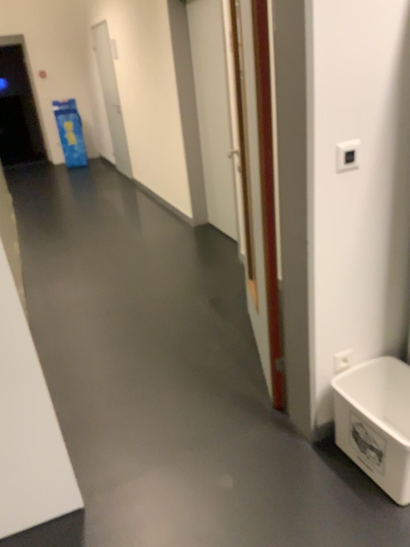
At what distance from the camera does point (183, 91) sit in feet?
13.2

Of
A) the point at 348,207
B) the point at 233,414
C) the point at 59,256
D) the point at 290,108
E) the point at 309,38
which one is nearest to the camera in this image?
the point at 309,38

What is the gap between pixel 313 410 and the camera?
6.03 ft

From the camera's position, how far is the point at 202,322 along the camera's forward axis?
111 inches

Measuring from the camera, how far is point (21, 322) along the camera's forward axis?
1.41m

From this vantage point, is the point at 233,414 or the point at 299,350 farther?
the point at 233,414

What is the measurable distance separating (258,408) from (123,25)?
447 centimetres

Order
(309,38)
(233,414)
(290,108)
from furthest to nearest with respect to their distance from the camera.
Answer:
1. (233,414)
2. (290,108)
3. (309,38)

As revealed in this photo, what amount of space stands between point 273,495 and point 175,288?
1.80 meters

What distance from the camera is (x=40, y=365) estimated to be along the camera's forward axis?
2.55m

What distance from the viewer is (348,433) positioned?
175cm

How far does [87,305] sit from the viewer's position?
125 inches

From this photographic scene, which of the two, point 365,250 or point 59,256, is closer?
point 365,250

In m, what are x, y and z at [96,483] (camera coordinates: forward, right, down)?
(1.81, -0.42, 0.84)

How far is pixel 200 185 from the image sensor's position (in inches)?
171

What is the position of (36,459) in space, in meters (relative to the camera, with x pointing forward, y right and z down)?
(1.60, -0.58, 0.66)

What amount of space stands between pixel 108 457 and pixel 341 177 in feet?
4.70

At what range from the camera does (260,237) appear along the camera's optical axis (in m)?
1.84

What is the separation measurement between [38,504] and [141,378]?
2.70ft

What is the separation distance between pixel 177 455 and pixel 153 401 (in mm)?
365

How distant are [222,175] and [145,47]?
5.44ft

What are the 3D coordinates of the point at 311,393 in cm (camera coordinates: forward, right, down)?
(181, 42, 49)

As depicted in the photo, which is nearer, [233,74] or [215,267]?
[233,74]
